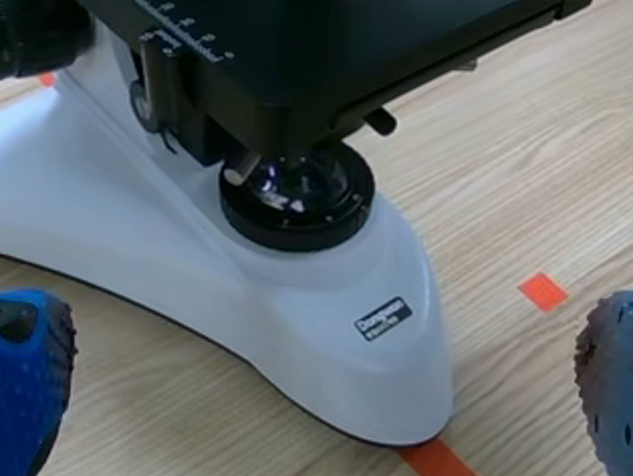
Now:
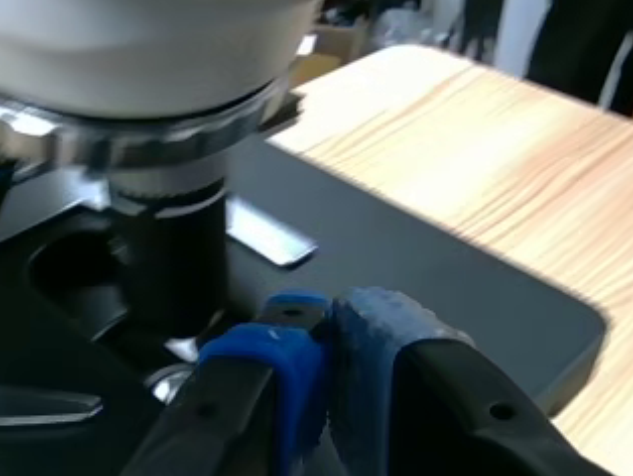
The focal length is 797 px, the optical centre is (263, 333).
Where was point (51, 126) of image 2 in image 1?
out of view
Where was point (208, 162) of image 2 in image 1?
out of view
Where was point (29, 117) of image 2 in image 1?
out of view
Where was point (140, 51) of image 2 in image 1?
out of view
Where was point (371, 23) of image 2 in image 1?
out of view
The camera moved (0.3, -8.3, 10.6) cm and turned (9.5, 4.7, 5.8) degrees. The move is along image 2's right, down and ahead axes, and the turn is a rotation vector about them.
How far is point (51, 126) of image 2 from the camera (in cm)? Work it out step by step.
Match in image 1: out of view, so can't triangulate
Estimated depth ≈ 10.6 cm
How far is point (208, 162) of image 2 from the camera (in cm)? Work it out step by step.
Match in image 1: out of view, so can't triangulate
Estimated depth ≈ 12.4 cm
